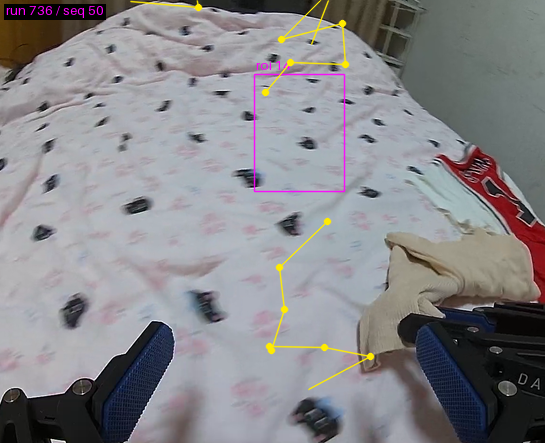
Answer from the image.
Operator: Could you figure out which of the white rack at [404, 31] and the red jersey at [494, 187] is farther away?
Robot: the white rack
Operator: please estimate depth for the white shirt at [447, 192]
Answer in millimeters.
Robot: 401 mm
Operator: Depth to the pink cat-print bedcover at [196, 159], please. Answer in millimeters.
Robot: 376 mm
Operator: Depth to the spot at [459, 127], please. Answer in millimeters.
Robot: 1367 mm
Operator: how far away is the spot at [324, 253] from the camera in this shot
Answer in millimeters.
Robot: 275 mm
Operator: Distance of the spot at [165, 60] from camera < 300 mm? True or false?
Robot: false
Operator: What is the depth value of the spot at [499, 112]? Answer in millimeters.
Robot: 1065 mm
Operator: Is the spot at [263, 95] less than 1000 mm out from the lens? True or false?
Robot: true
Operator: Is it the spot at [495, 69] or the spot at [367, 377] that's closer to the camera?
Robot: the spot at [367, 377]
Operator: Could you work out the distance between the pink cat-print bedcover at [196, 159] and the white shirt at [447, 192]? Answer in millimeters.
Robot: 380 mm
